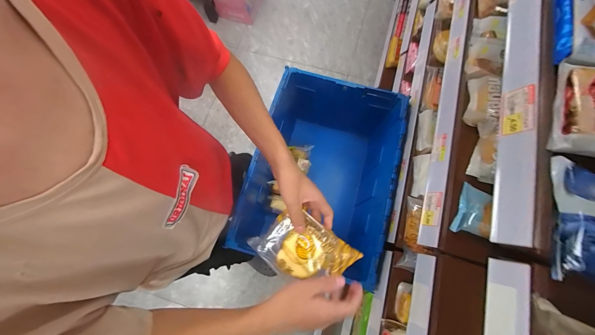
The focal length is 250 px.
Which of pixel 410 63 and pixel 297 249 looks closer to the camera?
pixel 297 249

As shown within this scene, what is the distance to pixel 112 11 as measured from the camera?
225 millimetres

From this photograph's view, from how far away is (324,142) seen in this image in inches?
42.58

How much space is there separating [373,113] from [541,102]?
586 mm

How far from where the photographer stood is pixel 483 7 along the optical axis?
60.2 centimetres

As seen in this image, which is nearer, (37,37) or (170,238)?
(37,37)

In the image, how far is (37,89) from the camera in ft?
0.517

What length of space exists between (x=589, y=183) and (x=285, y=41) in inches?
74.01

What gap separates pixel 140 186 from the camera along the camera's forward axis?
0.254 meters

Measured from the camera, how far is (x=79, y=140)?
0.595 feet

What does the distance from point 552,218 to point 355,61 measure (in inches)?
67.85

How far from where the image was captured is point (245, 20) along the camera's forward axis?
71.60 inches

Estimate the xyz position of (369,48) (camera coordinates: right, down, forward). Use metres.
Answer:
(0.509, -0.837, 1.787)

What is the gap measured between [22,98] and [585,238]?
472 mm

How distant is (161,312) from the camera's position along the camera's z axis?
0.374 meters

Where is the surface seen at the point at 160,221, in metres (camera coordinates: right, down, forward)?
(-0.167, 0.065, 0.309)

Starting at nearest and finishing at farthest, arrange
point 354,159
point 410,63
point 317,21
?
point 354,159 < point 410,63 < point 317,21

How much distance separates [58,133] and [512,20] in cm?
62.1

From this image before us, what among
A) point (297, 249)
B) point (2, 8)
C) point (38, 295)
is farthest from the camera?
point (297, 249)

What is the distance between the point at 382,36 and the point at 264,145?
5.831 feet

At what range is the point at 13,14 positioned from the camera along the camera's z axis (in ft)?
0.493

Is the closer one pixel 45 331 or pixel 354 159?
pixel 45 331

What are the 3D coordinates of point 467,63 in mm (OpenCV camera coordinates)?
(375, -228, 558)
